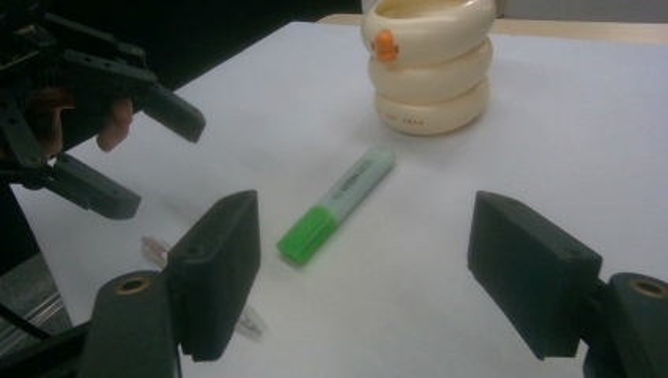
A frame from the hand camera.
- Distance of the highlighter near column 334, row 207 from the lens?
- Roughly 244 millimeters.
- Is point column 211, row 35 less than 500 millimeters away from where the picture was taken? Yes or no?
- no
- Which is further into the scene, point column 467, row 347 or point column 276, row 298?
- That would be point column 276, row 298.
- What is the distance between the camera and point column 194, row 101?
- Depth: 470 millimeters.
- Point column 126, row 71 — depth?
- The camera is 209 millimeters from point column 126, row 71.
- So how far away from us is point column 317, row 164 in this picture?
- The depth is 307 millimeters.
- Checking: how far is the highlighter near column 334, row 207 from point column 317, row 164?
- Estimated: 74 millimeters.
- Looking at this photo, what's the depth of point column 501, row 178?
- 245 millimeters or so.
